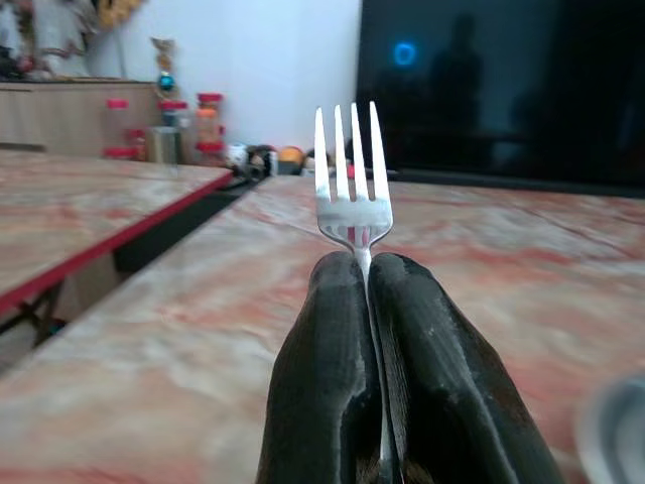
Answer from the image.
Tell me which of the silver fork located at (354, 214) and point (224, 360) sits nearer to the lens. The silver fork located at (354, 214)
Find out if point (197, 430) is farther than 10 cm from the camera Yes
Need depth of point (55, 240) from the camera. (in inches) ~20.3 in
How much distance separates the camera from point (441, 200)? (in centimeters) ~77.5 cm
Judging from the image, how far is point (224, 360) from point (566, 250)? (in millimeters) ~456 mm
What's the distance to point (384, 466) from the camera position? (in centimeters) ~6.9 cm
